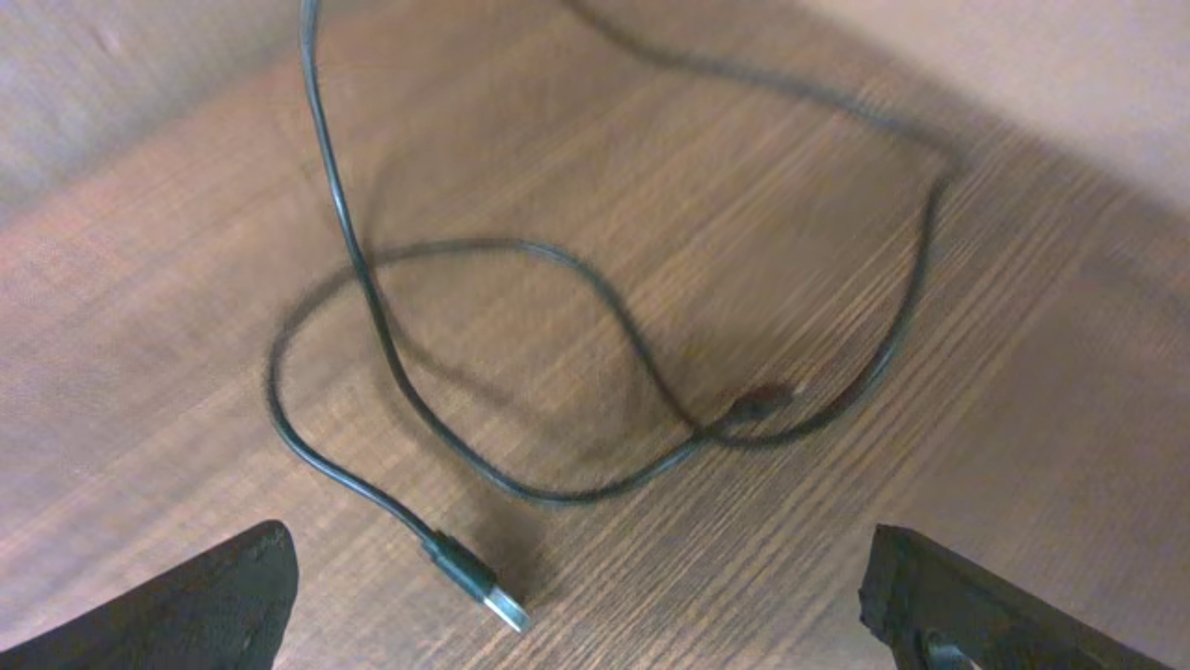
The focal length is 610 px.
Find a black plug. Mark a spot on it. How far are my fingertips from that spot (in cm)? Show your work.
Where the fingertips would meet: pixel (587, 555), depth ≈ 9.5 cm
Black plug: pixel (452, 557), depth ≈ 16.0 cm
Ahead = object depth − fingertip depth = 16.0 − 9.5 = 6.5 cm
Right of the fingertips ≈ -3.6 cm
Down from the fingertips ≈ 2.5 cm
Total distance = √(ahead² + right² + down²) = √(6.5² + (-3.6)² + 2.5²) = 7.8 cm
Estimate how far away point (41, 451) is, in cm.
17.8
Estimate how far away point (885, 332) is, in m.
0.20
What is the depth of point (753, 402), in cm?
18.5
